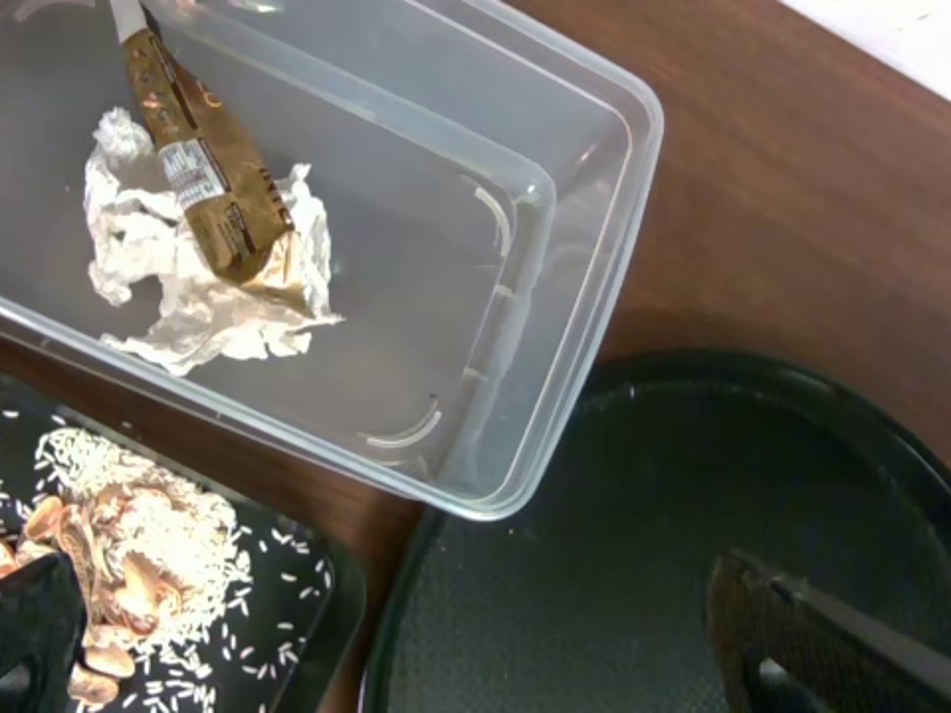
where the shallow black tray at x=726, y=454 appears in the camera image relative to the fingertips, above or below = Above
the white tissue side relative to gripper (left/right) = Left
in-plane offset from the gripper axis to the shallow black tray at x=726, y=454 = Right: 176 mm; down: 127 mm
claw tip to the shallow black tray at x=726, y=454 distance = 307 mm
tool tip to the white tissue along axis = 172 mm
